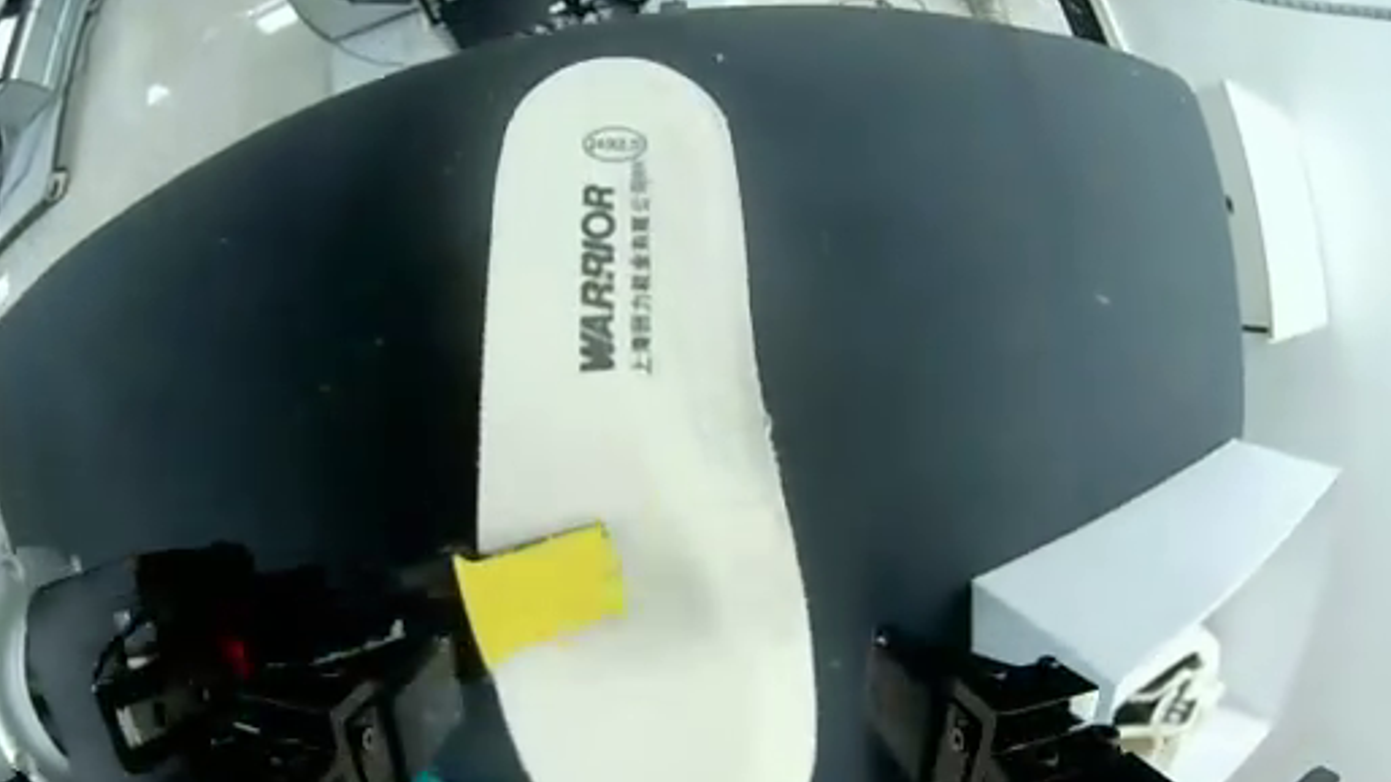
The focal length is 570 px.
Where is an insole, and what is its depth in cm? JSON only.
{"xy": [664, 723], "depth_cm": 13.3}
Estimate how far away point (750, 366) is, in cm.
14.1
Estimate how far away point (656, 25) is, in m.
0.253
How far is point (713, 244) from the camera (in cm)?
14.2
